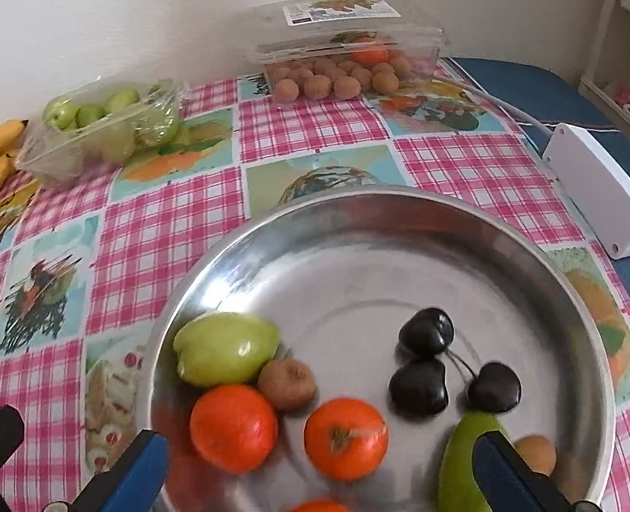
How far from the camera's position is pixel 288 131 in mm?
303

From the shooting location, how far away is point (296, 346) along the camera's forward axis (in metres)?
0.189

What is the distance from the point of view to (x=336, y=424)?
0.134m

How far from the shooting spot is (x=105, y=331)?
20.6 centimetres

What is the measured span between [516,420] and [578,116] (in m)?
0.383

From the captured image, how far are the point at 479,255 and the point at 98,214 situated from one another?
29.3 centimetres

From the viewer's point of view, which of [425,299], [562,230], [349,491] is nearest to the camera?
[349,491]

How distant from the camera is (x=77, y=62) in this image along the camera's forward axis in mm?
335

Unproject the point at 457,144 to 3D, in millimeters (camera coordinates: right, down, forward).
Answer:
(117, -98, 282)

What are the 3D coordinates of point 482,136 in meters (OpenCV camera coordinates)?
(0.145, -0.112, 0.288)

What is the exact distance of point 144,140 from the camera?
0.300m

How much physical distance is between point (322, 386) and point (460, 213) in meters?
0.124

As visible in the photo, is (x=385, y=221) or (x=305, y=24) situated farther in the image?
(x=305, y=24)

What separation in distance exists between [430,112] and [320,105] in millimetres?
105

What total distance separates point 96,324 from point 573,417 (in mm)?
290

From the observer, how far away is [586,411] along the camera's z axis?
0.130 m

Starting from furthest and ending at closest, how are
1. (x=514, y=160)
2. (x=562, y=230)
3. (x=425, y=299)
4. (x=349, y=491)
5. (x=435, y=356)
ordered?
1. (x=514, y=160)
2. (x=562, y=230)
3. (x=425, y=299)
4. (x=435, y=356)
5. (x=349, y=491)

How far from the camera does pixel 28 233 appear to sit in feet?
0.912

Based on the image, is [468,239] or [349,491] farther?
[468,239]

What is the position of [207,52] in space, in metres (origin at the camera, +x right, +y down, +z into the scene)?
(-0.125, -0.250, 0.378)

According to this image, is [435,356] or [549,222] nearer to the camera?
[435,356]

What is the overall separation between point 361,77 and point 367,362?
28.0 cm

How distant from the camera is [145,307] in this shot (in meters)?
0.214
